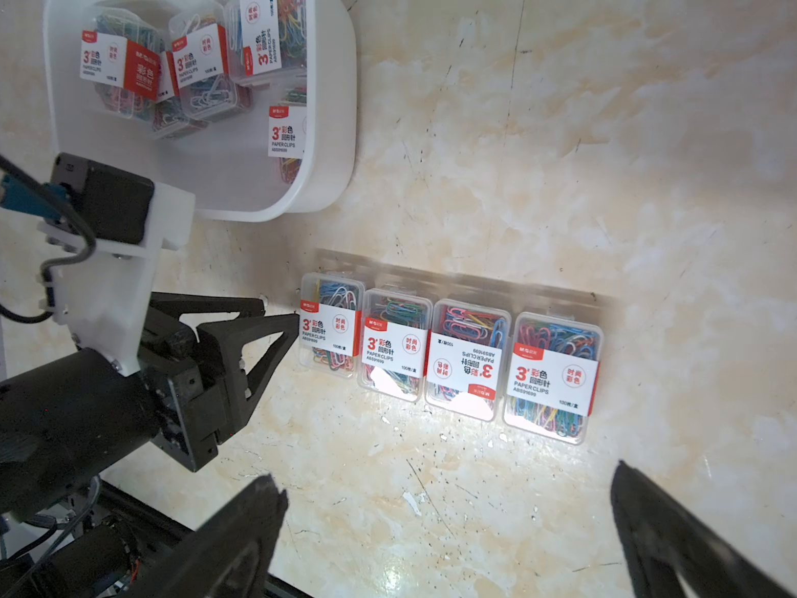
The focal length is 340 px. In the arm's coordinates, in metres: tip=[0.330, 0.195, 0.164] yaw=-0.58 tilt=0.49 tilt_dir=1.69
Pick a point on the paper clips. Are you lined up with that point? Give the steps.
Paper clips: at (125, 68)
Spot straight below the gripper: (514, 365)
Offset right in the image ~ -0.284 m
Offset up in the image ~ 0.191 m
Image right, in the arm's axes = (cos(yaw), sin(yaw)) = (cos(-0.58), sin(-0.58)) = (0.836, -0.548)
Image up, in the arm's axes = (-sin(yaw), cos(yaw)) = (0.548, 0.836)
Move = offset right * image right + offset up * image up = -0.284 * (0.836, -0.548) + 0.191 * (0.548, 0.836) = (-0.133, 0.315) m
Goal = tip + move = (0.330, 0.195) + (-0.133, 0.315) = (0.197, 0.510) m
Distance to move = sqrt((-0.133)**2 + 0.315**2) = 0.342 m
Lined up (within 0.02 m)? 0.342 >= 0.02, so no
